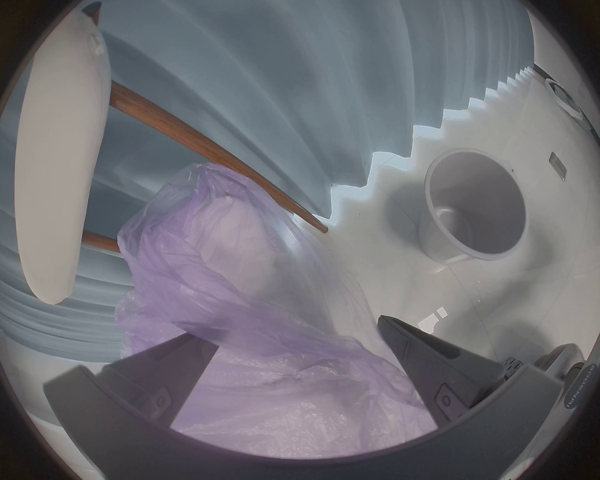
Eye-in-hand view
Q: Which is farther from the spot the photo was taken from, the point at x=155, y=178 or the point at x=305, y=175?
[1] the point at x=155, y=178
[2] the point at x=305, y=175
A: [2] the point at x=305, y=175
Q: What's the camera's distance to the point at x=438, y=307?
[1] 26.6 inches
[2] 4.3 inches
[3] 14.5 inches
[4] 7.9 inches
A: [3] 14.5 inches
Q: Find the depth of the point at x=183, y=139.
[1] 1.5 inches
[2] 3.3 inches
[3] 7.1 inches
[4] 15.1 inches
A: [3] 7.1 inches
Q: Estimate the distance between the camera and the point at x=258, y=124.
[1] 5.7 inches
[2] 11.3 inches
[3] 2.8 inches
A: [2] 11.3 inches
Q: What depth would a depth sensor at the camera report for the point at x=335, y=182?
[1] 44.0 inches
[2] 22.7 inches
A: [2] 22.7 inches
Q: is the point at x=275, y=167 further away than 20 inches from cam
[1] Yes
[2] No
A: [2] No
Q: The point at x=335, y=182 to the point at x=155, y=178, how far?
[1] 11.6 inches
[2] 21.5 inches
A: [2] 21.5 inches
